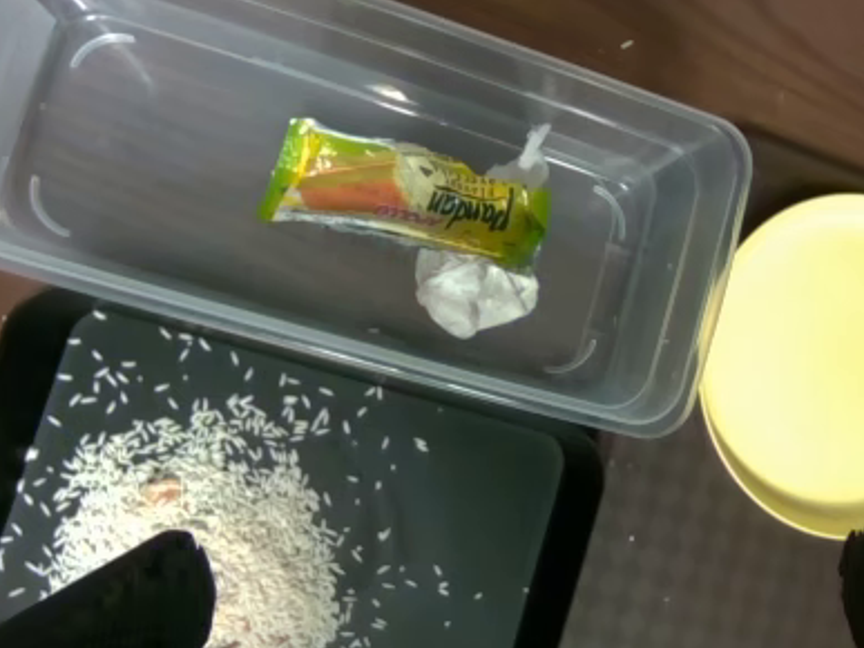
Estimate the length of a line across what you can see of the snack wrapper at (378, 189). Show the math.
Real size ≈ 13.6 cm
Endpoints: (275, 167), (548, 226)
Size in the image = √((548 - 275)² + (226 - 167)²) = 279 px
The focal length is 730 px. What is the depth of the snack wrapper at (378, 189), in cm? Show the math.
Depth = focal length × real size / size in the image = 730 × 13.6 / 279 = 35.6 cm
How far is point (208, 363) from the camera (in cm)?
35.4
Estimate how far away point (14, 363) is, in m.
0.335
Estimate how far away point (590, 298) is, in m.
0.387
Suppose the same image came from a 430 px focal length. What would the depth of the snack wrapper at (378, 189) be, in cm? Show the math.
Depth = focal length × real size / size in the image = 430 × 13.6 / 279 = 21.0 cm
